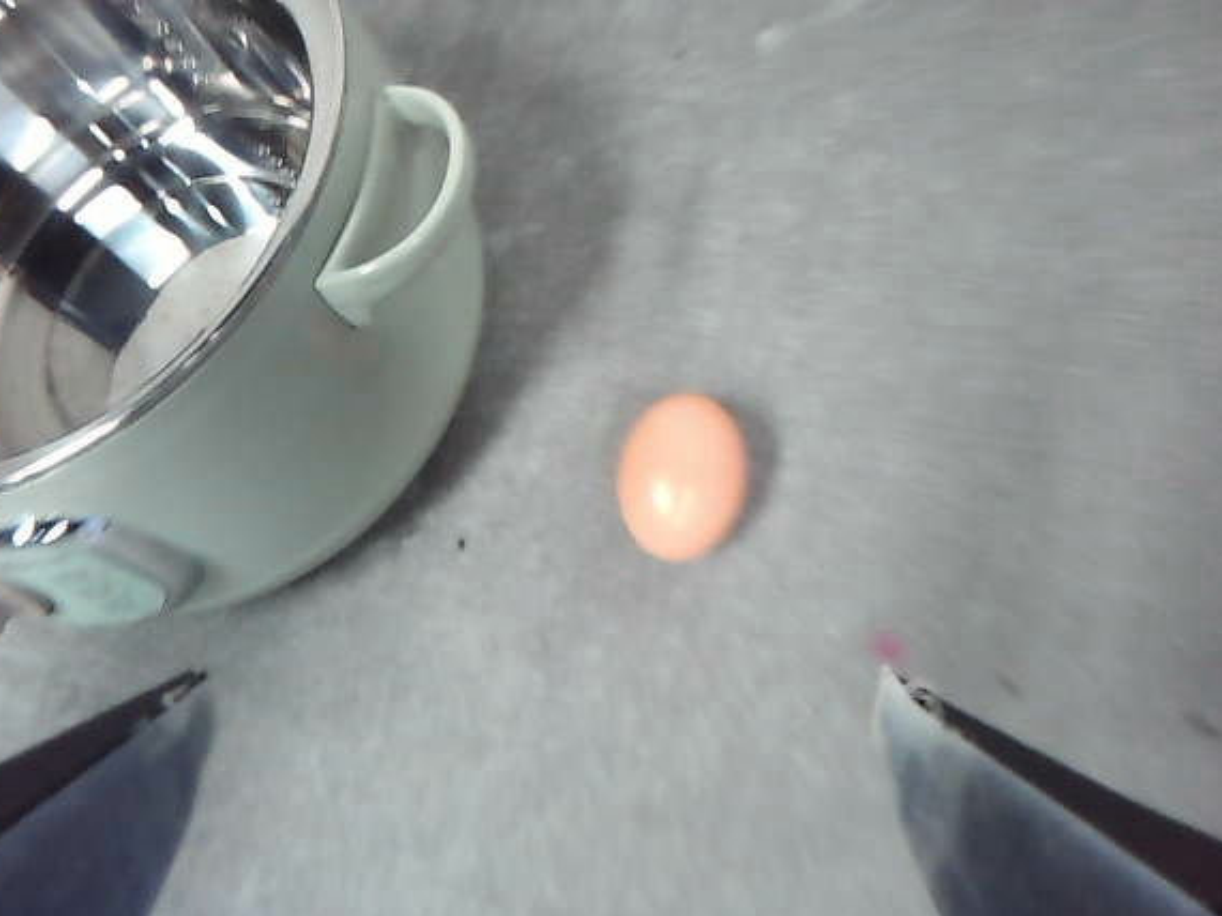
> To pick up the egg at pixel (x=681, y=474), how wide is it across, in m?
Approximately 0.045 m.
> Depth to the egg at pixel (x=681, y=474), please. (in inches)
Depth: 12.5 in.
